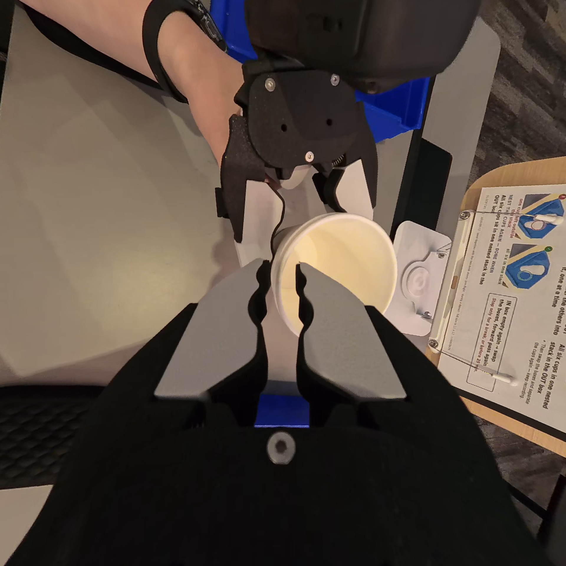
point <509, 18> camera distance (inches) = 60.0
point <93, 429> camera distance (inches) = 2.1
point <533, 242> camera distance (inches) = 11.6
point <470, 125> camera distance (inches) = 20.1
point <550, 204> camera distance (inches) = 11.4
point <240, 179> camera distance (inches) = 5.7
